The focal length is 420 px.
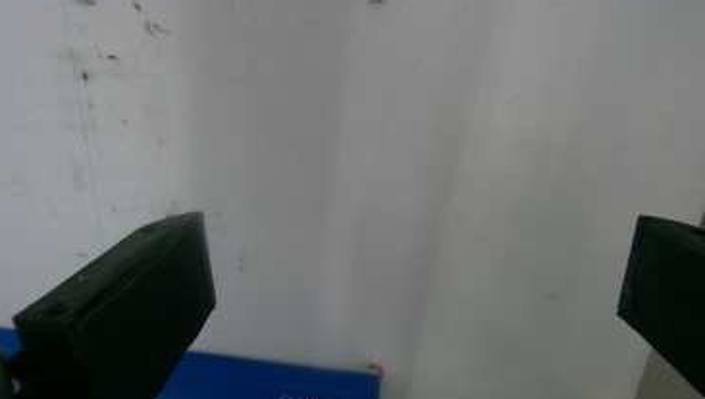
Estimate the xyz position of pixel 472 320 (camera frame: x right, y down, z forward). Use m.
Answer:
(0.063, 0.064, 0.214)

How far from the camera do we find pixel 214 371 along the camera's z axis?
22.8 centimetres

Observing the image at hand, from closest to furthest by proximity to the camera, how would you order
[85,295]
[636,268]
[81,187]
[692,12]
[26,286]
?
[85,295] → [636,268] → [692,12] → [81,187] → [26,286]

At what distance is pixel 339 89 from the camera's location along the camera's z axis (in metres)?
0.187

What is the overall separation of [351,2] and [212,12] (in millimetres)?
60

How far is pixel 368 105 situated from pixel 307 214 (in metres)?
0.061

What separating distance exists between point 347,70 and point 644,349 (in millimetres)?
207

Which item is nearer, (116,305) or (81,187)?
(116,305)

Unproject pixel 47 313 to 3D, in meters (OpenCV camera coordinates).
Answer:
(-0.042, 0.016, 0.059)

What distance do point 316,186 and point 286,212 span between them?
0.070 feet

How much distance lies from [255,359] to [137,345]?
0.601 ft

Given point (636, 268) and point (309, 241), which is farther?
point (309, 241)

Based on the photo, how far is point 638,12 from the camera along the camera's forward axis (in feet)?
0.539

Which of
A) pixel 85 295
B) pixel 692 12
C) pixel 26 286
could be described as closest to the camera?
pixel 85 295

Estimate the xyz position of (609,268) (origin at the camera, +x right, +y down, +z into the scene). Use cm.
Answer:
(12.6, 3.4, 19.7)

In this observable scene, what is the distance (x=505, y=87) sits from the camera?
178 millimetres

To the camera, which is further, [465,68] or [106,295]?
[465,68]

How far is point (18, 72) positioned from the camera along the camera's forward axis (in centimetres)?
20.2

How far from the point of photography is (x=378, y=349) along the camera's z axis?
8.90 inches

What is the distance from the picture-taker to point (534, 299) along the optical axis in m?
0.206

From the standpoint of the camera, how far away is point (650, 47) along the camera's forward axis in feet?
0.548

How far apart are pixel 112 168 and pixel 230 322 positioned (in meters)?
0.099

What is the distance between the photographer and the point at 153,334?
0.238 feet
